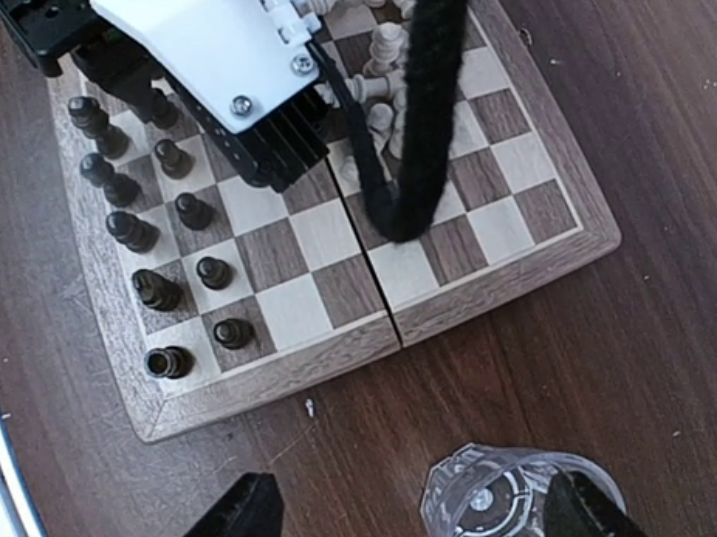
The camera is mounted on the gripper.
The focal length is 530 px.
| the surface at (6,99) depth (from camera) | 28.8 centimeters. |
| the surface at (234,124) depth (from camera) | 15.0 centimeters. |
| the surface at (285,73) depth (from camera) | 15.6 centimeters. |
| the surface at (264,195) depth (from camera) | 26.6 centimeters. |
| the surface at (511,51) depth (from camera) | 29.5 centimeters. |
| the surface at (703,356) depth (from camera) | 29.9 centimeters. |
